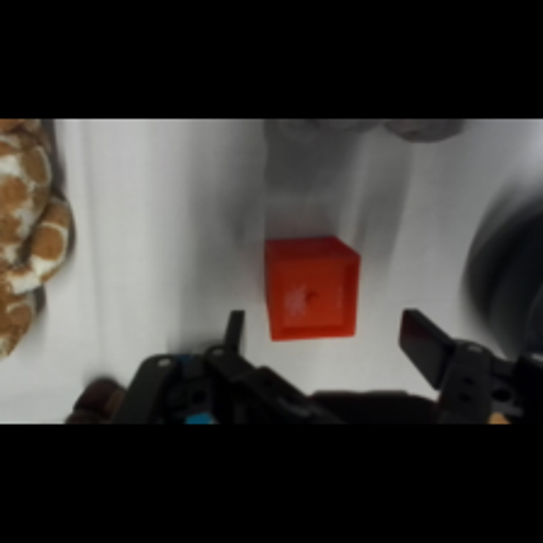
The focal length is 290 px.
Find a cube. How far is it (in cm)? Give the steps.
Location: (311, 287)
Edge pixels: (267, 289), (357, 289)
Apparent span = 357 - 267 = 90 px
Real span: about 5.5 cm
Depth = focal length * real span / apparent span = 290 * 5.5 / 90 = 17.7 cm
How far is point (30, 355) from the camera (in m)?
0.239
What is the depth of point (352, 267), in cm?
17.6
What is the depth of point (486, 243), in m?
0.228
